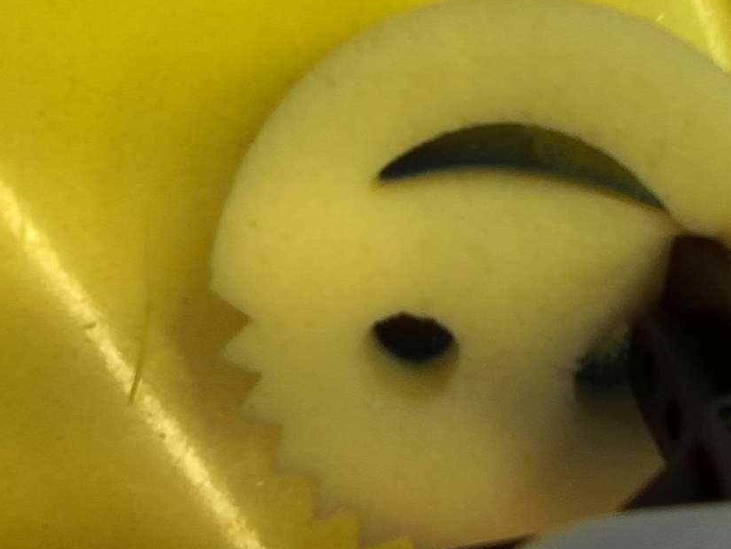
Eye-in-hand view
Q: Give the depth of pixel [101, 515] relative to the camera. (in centimetres)
A: 20.0 centimeters
Q: Depth comparison between pixel [205, 236] and pixel [502, 112]: which is farther?
A: Pixel [205, 236]
Q: In three-dimensional space, how far apart are pixel [284, 62] and pixel [373, 354], in centimetres?
A: 6.4 centimeters
Q: Checking: how far is pixel [502, 112] from pixel [101, 515], in centimetres?
A: 12.4 centimeters
Q: Tell me how far into the scene pixel [242, 437] sits, measured from the camera. (in centimetres)
A: 20.0 centimeters
Q: Camera-to-pixel [284, 62] range, in centimetres?
A: 18.6 centimeters
